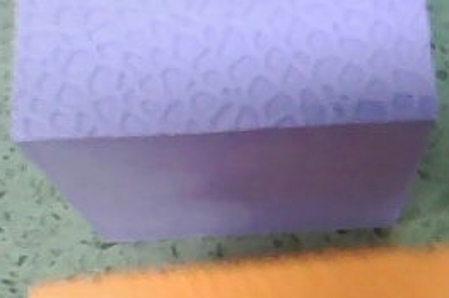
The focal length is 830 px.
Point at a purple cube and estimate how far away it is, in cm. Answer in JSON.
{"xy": [227, 63], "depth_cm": 12.0}
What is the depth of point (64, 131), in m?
0.12
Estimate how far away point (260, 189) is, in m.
0.14
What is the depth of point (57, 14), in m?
0.12
